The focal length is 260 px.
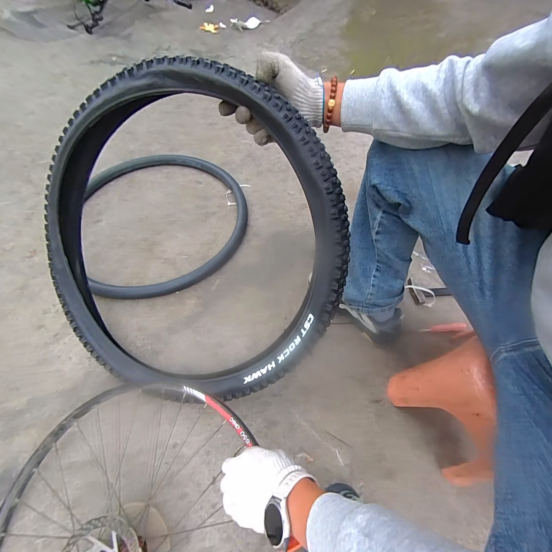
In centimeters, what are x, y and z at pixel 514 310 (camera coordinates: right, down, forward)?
(32.1, 4.6, 34.9)

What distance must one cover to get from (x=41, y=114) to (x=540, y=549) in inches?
75.95

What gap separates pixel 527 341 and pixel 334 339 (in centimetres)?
43.2

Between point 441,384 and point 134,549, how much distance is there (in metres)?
0.581

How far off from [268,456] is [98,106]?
67.9 centimetres

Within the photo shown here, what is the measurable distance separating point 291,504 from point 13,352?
78.5cm

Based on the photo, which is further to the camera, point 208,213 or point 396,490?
point 208,213

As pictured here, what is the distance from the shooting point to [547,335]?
244mm

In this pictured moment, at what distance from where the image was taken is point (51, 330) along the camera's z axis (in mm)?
708

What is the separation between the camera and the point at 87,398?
2.036ft

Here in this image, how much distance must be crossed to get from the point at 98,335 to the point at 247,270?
423 mm

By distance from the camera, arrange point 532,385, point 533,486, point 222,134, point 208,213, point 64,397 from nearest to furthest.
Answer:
point 533,486, point 532,385, point 64,397, point 208,213, point 222,134

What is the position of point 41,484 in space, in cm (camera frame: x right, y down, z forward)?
(-48.2, 42.8, 53.3)

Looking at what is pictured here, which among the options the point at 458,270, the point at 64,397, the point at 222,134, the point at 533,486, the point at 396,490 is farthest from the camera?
the point at 222,134

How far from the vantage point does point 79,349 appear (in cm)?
69.1

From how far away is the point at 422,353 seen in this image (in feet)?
2.306

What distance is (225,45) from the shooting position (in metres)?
1.734

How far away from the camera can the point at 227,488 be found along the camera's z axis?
0.391 m

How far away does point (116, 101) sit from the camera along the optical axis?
0.470 meters

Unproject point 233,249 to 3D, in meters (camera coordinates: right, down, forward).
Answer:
(-0.142, -0.087, 0.856)

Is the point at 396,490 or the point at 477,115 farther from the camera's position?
the point at 396,490

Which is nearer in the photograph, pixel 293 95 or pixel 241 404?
pixel 293 95

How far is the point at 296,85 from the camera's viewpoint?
1.386 feet
